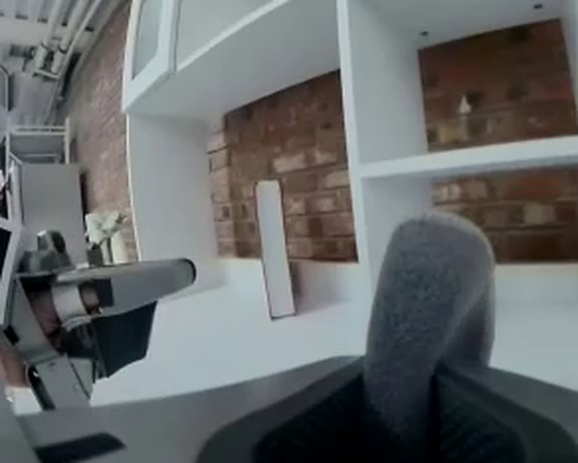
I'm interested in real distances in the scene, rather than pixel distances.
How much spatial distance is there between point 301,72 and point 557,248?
64.5 cm

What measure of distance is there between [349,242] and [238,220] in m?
0.436

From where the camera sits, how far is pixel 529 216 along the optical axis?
42.3cm

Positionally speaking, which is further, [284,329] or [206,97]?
[206,97]

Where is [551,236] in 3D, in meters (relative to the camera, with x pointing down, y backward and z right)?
(0.019, -0.399, 0.463)

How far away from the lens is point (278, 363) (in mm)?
439

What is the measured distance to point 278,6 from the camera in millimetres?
379

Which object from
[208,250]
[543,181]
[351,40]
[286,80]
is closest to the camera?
[351,40]

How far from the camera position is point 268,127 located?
866 millimetres

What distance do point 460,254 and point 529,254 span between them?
0.523 metres

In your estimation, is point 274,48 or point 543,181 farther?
point 274,48

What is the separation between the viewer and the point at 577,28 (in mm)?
187

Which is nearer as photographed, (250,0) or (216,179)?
(250,0)

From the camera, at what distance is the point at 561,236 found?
1.264 feet

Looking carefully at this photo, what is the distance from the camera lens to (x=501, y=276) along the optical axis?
41.0 cm

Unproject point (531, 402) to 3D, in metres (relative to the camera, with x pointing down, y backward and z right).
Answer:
(0.045, -0.052, 0.055)

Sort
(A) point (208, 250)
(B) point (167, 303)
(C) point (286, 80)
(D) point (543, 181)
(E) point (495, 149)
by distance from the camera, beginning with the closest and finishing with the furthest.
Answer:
1. (E) point (495, 149)
2. (D) point (543, 181)
3. (C) point (286, 80)
4. (B) point (167, 303)
5. (A) point (208, 250)

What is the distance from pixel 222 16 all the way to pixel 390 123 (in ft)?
1.823

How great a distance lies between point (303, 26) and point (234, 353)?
537mm

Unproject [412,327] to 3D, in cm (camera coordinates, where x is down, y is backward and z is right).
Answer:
(3.1, -8.5, 3.6)

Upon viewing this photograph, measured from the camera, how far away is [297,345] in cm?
47.9

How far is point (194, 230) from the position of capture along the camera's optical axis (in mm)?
946

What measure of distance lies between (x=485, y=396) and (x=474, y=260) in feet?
0.136
